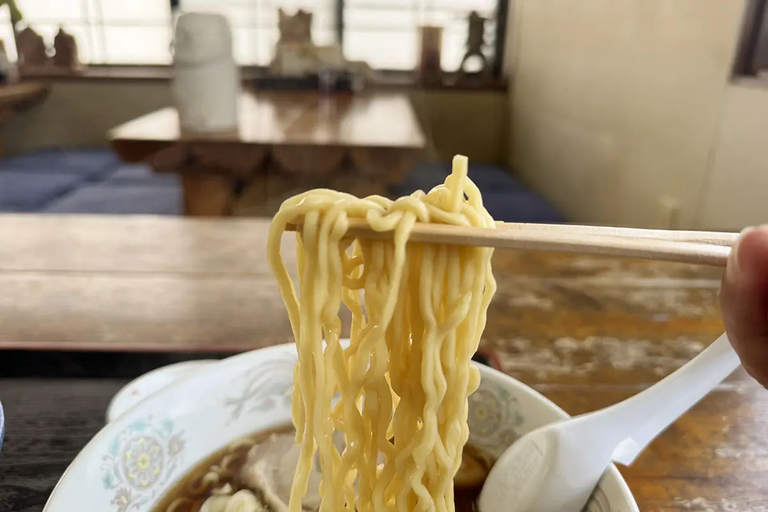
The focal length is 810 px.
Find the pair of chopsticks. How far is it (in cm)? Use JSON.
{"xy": [573, 241], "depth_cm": 25.6}
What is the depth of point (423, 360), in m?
0.268
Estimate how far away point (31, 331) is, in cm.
32.4
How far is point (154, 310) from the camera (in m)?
0.338
